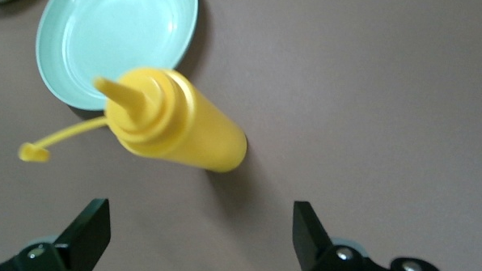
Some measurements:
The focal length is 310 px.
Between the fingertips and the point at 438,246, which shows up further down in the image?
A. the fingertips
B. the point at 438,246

B

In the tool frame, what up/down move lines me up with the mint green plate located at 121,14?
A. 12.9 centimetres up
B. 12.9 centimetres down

A

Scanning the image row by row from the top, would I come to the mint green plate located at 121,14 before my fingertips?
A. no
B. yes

B

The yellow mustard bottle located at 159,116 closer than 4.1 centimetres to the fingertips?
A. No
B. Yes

A

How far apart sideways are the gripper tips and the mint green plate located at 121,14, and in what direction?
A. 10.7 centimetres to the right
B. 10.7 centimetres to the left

B

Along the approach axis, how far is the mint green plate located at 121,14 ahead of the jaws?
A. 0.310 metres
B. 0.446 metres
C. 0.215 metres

C

